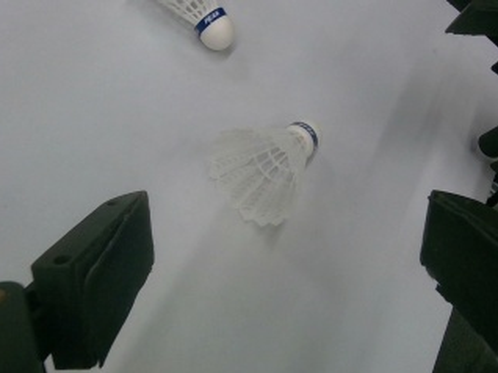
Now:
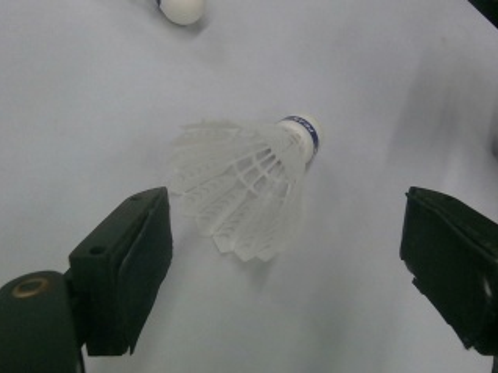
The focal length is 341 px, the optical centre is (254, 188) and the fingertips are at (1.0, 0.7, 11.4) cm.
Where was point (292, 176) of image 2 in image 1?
[295, 168]
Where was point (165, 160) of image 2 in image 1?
[205, 154]
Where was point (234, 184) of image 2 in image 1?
[254, 172]
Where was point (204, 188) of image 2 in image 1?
[233, 174]
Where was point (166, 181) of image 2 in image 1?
[206, 169]
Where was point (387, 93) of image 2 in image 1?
[380, 99]
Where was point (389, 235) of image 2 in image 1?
[375, 214]
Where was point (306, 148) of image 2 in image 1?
[307, 146]
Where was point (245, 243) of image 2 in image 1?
[261, 214]
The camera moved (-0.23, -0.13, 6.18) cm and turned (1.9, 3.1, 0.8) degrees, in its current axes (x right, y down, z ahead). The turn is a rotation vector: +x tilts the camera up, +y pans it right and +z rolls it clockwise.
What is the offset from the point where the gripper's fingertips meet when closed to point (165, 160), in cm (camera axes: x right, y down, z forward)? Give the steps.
Match in image 1: (205, 154)
Lens distortion: small
Corrected for the turn = (205, 154) rotated by (-1.9, -3.1, -0.8) degrees = (186, 166)
Shift in x = 186 - 165 = 21 px
Pixels from centre = 186 - 254 = -68 px
Depth = (focal length * move right - pixels from centre * move ahead) / shift = (341 * (-0.23) - (-68) * 6.18) / 21 = (-78.43 - (-420.24)) / 21 = 341.81 / 21 = 16.3 cm
Right of the camera = (x - centre x) * depth / focal length = (165 - 254) * 16.3 / 341 = -4.3 cm
Down from the camera = (y - centre y) * depth / focal length = (160 - 188) * 16.3 / 341 = -1.3 cm
Offset = (right, down, depth) - fingertips = (-4.3, -1.3, 16.3) - (1.0, 0.7, 11.4) = (-5.3, -2.0, 4.9) cm
Would the fingertips close on that exact spot? no
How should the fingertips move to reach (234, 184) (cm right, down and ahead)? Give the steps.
Match in image 1: (254, 172)
Lens distortion: small
Corrected for the turn = (254, 172) rotated by (-1.9, -3.1, -0.8) degrees = (235, 183)
Shift in x = 235 - 234 = 1 px, too small to triangulate
Depth by eye ≈ 17.3 cm
Right of the camera = (x - centre x) * depth / focal length = (234 - 254) * 17.3 / 341 = -1.0 cm
Down from the camera = (y - centre y) * depth / focal length = (184 - 188) * 17.3 / 341 = -0.2 cm
Offset = (right, down, depth) - fingertips = (-1.0, -0.2, 17.3) - (1.0, 0.7, 11.4) = (-2.0, -0.9, 5.9) cm
Would the fingertips close on that exact spot? no
